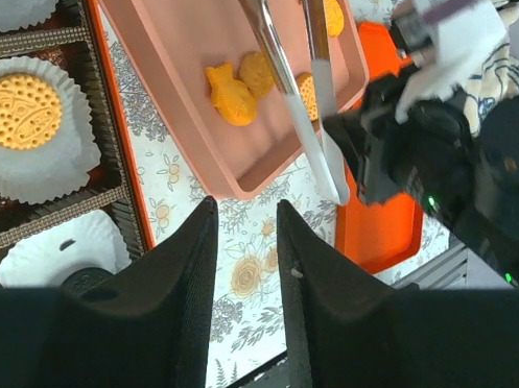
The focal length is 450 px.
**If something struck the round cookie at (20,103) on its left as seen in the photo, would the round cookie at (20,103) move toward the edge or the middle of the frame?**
The middle.

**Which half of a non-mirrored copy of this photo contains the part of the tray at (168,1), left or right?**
Left.

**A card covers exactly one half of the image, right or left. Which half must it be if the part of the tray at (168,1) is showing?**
Right.

